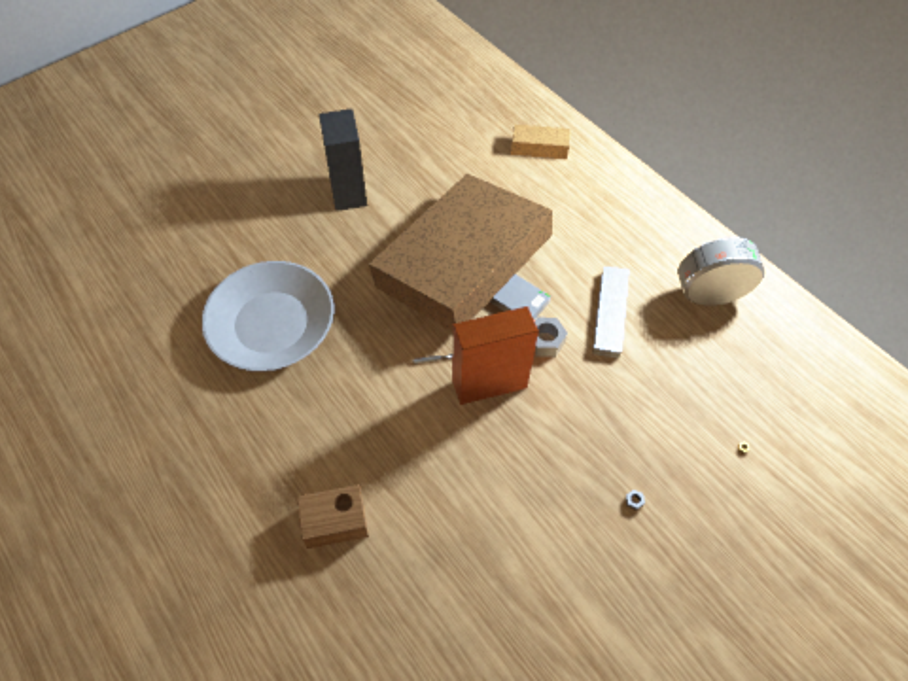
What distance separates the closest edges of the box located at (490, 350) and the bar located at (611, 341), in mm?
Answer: roughly 83 mm
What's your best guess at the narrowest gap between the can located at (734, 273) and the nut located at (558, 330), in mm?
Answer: roughly 137 mm
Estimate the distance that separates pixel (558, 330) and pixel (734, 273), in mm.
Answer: roughly 193 mm
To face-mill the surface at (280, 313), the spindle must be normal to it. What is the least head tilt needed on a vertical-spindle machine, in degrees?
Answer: roughly 0°
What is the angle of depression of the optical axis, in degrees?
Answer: roughly 58°
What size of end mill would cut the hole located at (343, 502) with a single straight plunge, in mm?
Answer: roughly 18 mm
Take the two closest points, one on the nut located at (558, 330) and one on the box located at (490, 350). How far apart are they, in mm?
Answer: roughly 22 mm
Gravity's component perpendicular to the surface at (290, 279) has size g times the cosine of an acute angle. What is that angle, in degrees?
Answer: roughly 31°
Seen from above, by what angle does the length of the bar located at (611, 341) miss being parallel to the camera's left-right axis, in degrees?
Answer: roughly 79°
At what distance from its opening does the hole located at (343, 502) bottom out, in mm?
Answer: roughly 14 mm
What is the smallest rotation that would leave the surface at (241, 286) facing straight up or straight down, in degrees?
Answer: roughly 31°
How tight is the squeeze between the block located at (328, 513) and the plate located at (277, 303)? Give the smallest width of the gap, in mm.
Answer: roughly 150 mm
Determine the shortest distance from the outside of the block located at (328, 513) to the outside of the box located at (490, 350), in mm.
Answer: roughly 141 mm
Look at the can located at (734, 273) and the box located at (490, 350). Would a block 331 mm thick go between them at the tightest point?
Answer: no
